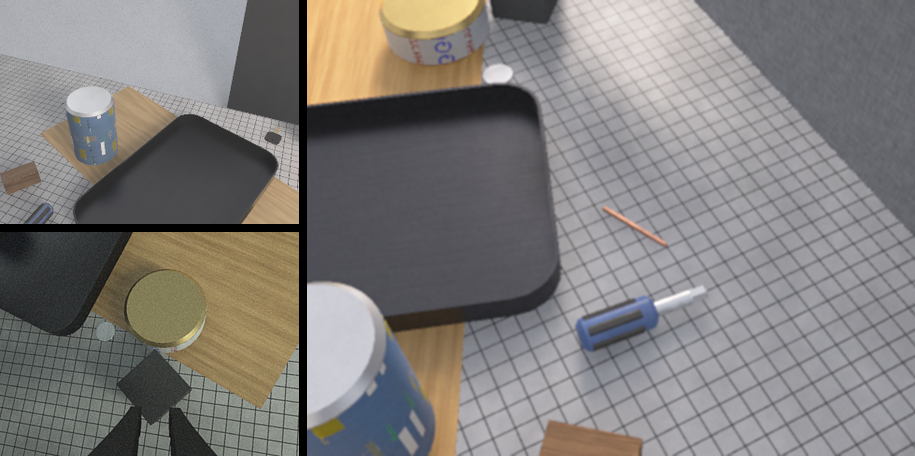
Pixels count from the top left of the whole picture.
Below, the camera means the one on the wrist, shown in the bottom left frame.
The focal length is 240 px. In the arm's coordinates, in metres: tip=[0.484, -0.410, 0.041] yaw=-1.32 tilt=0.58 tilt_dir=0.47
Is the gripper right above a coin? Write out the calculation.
Coin: at (105, 331)
Going straight down, the gripper lands at: (160, 412)
Gap right in the picture ~ -0.072 m
Gap up in the picture ~ 0.088 m
Picture right, in the arm's axes = (cos(yaw), sin(yaw)) = (cos(-1.32), sin(-1.32)) = (0.248, -0.969)
Picture up, in the arm's axes = (-sin(yaw), cos(yaw)) = (0.969, 0.248)
Move = gap right * picture right + gap up * picture up = -0.072 * (0.248, -0.969) + 0.088 * (0.969, 0.248) = (0.067, 0.092) m
Goal = tip + move = (0.484, -0.410) + (0.067, 0.092) = (0.551, -0.318) m
Length of the move = sqrt(0.067**2 + 0.092**2) = 0.114 m
Lined up (within 0.02 m)? 0.114 >= 0.02, so no
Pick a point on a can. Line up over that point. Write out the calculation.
Can: at (165, 310)
Going straight down, the gripper lands at: (160, 412)
Gap right in the picture ~ 0.002 m
Gap up in the picture ~ 0.099 m
Picture right, in the arm's axes = (cos(yaw), sin(yaw)) = (cos(-1.32), sin(-1.32)) = (0.248, -0.969)
Picture up, in the arm's axes = (-sin(yaw), cos(yaw)) = (0.969, 0.248)
Move = gap right * picture right + gap up * picture up = 0.002 * (0.248, -0.969) + 0.099 * (0.969, 0.248) = (0.096, 0.023) m
Goal = tip + move = (0.484, -0.410) + (0.096, 0.023) = (0.580, -0.387) m
Length of the move = sqrt(0.096**2 + 0.023**2) = 0.099 m
Lined up before moving (within 0.02 m)? 0.099 >= 0.02, so no
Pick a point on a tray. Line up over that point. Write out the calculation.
Tray: at (46, 257)
Going straight down, the gripper lands at: (160, 412)
Gap right in the picture ~ -0.158 m
Gap up in the picture ~ 0.189 m
Picture right, in the arm's axes = (cos(yaw), sin(yaw)) = (cos(-1.32), sin(-1.32)) = (0.248, -0.969)
Picture up, in the arm's axes = (-sin(yaw), cos(yaw)) = (0.969, 0.248)
Move = gap right * picture right + gap up * picture up = -0.158 * (0.248, -0.969) + 0.189 * (0.969, 0.248) = (0.144, 0.200) m
Goal = tip + move = (0.484, -0.410) + (0.144, 0.200) = (0.628, -0.210) m
Length of the move = sqrt(0.144**2 + 0.200**2) = 0.246 m
Lined up before moving (within 0.02 m)? 0.246 >= 0.02, so no
